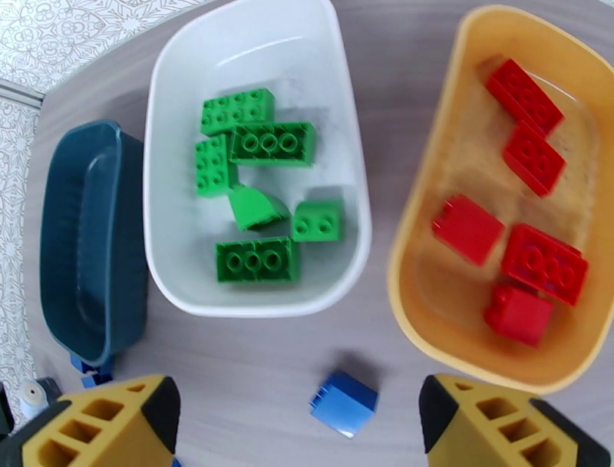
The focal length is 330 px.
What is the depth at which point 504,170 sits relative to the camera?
20.1 centimetres

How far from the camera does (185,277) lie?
0.232m

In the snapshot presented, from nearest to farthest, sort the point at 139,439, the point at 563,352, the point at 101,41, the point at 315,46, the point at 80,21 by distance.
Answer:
1. the point at 139,439
2. the point at 563,352
3. the point at 315,46
4. the point at 80,21
5. the point at 101,41

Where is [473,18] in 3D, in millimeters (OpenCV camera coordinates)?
(107, -138, 145)

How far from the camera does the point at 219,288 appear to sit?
9.56 inches

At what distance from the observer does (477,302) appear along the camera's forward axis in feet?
0.675

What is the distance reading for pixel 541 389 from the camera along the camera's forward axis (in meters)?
0.135

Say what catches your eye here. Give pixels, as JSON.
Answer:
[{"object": "yellow tub", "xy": [453, 192]}, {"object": "white tub", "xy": [338, 100]}]

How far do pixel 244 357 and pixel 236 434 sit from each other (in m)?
0.088

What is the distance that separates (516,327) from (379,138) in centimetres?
16.9

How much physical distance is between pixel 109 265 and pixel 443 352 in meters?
0.255

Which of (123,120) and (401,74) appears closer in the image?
(401,74)

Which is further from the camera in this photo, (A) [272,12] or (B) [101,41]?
(B) [101,41]

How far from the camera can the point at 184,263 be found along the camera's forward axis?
0.792 feet

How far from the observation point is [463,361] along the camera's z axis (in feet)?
0.511

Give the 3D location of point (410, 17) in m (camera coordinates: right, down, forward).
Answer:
(0.095, -0.197, 0.227)

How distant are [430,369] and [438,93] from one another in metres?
0.213

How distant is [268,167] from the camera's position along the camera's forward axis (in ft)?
0.850
